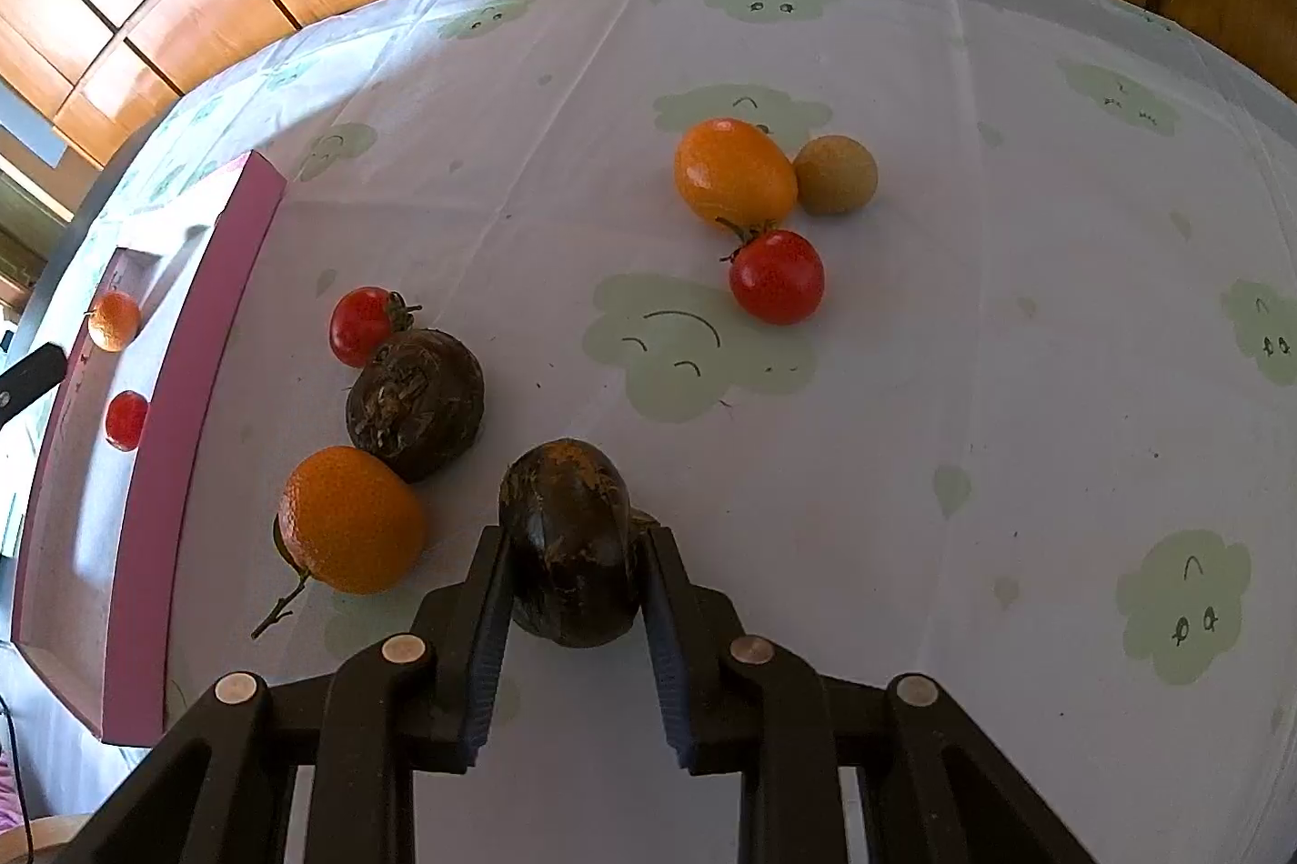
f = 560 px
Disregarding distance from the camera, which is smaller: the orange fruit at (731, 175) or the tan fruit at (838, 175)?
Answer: the tan fruit
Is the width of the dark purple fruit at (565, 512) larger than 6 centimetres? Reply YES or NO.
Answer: NO
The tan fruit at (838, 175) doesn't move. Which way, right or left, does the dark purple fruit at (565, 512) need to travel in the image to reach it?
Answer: right
